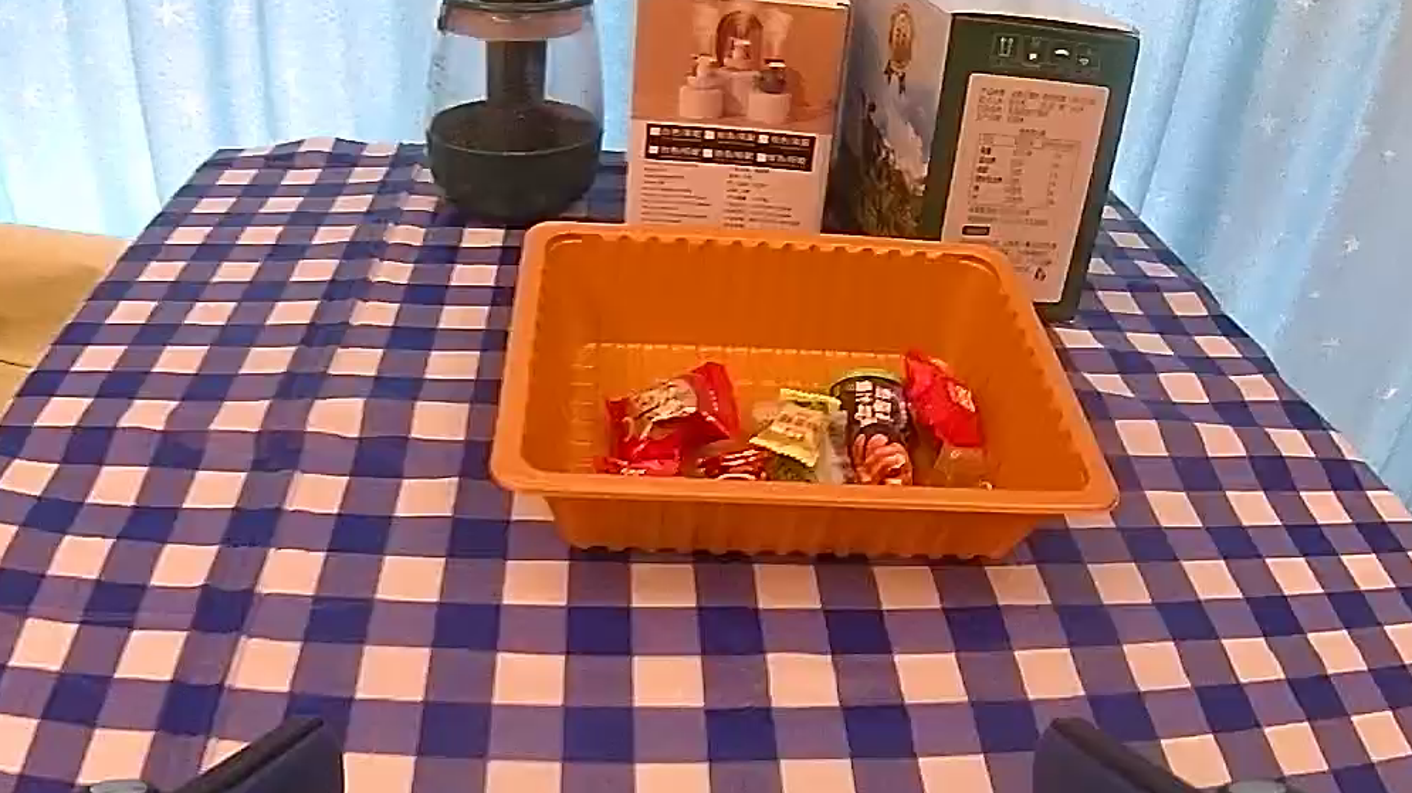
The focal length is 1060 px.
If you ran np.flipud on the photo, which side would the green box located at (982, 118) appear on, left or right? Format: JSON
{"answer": "right"}
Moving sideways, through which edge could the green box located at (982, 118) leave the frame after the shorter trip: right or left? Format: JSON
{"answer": "right"}
